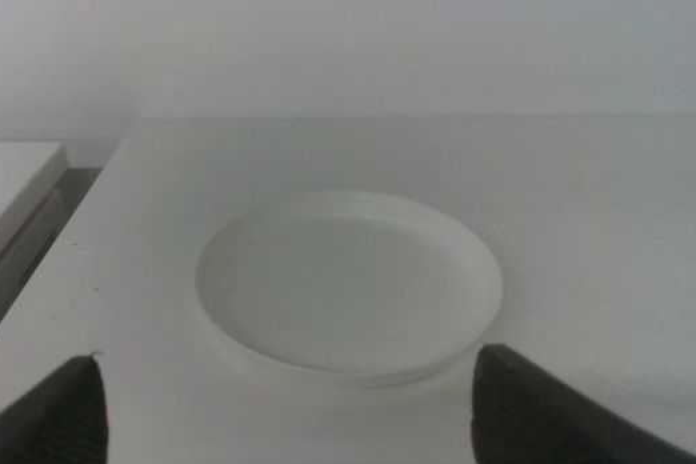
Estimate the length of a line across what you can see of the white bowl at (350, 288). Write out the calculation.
Real size ≈ 18.5 cm
Edges: (209, 242), (491, 323)
Size in the image = √((491 − 209)² + (323 − 242)²) = 293 px
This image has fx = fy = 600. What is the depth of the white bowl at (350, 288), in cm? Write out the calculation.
Depth = focal length × real size / size in the image = 600 × 18.5 / 293 = 37.9 cm
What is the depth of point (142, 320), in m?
0.367
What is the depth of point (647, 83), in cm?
57.0
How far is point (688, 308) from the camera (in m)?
0.356
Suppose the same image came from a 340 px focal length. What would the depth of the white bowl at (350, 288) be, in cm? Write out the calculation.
Depth = focal length × real size / size in the image = 340 × 18.5 / 293 = 21.5 cm
